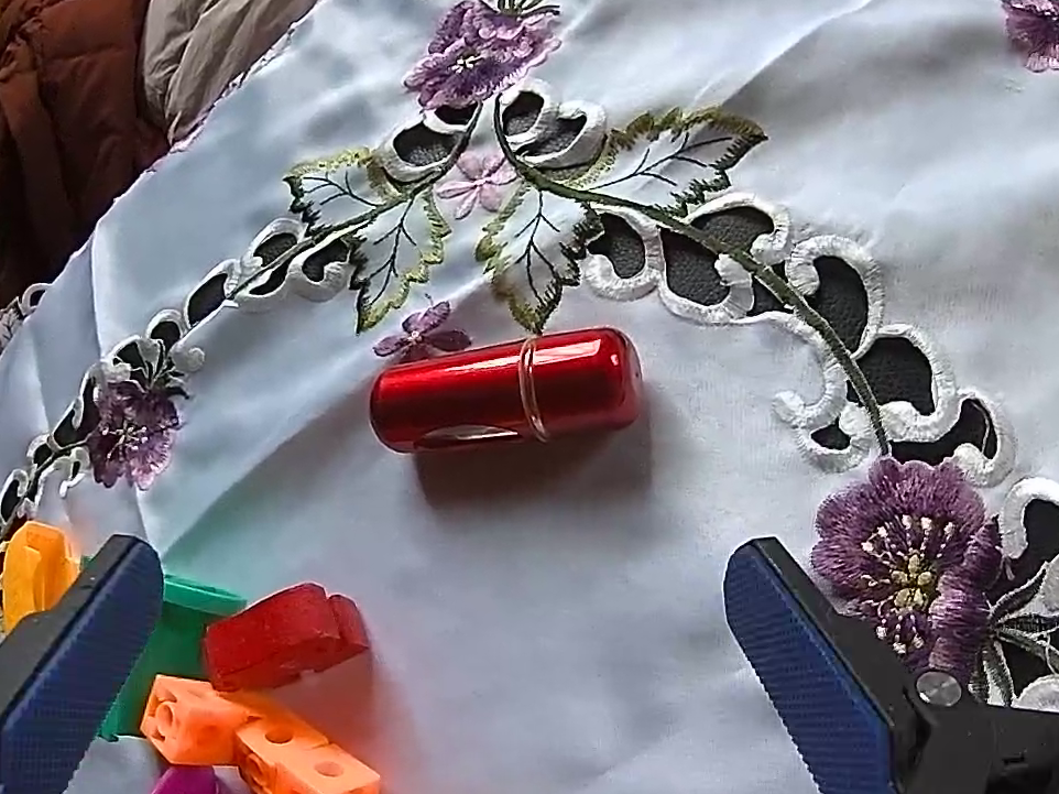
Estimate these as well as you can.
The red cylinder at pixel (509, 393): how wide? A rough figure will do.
Around 23 millimetres across.
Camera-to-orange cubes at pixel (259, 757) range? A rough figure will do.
The camera is 149 millimetres from the orange cubes at pixel (259, 757).
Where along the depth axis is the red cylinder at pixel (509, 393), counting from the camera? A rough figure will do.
Close to 162 millimetres.
